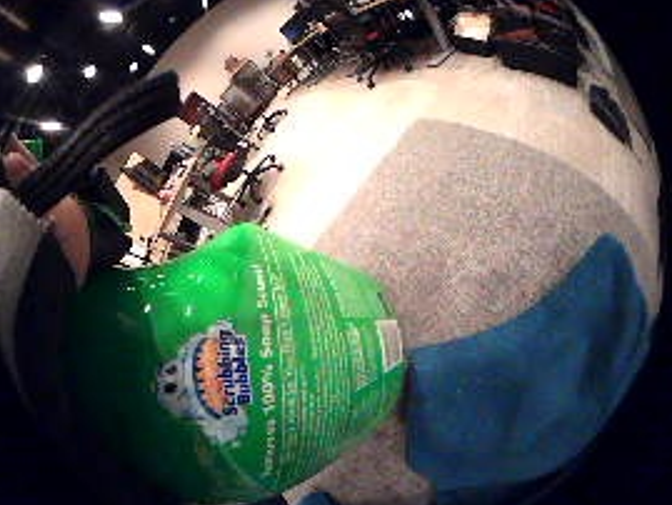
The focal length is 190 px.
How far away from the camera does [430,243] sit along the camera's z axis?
0.447ft

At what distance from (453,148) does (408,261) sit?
12.1cm

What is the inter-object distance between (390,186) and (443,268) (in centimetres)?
9.5

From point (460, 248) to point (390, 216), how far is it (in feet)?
0.217

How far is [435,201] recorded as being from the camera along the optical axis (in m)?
0.145

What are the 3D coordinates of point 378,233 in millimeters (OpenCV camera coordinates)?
(38, -16, 165)

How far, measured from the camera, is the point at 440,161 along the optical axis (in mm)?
153

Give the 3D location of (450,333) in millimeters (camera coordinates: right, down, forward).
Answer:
(75, 54, 108)

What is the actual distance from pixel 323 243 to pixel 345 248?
0.031m

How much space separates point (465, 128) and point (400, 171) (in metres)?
0.087

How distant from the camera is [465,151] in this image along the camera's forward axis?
14.1 cm

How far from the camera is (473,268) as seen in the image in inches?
4.45

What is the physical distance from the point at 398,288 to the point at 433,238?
0.047m

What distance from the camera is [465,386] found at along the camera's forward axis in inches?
3.47

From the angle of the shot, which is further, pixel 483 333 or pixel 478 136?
pixel 478 136

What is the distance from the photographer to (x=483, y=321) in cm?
9.8

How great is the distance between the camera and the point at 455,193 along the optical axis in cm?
13.6

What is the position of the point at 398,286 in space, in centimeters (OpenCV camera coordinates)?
(4.7, 2.6, 13.9)

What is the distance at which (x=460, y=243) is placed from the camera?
123mm

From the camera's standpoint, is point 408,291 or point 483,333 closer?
point 483,333

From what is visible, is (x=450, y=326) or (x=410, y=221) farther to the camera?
(x=410, y=221)
